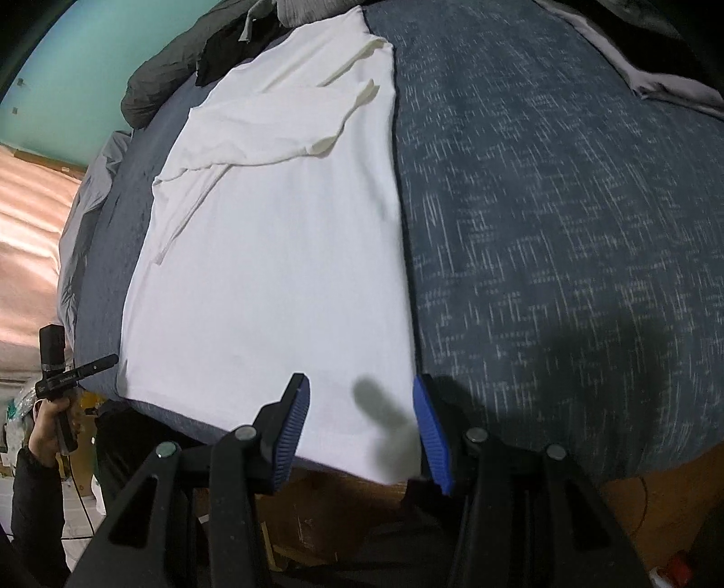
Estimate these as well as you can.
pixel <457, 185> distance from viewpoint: 15cm
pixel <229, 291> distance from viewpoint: 26cm
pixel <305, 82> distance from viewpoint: 28cm
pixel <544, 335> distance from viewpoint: 11cm
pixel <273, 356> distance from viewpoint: 21cm
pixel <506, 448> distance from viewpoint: 7cm
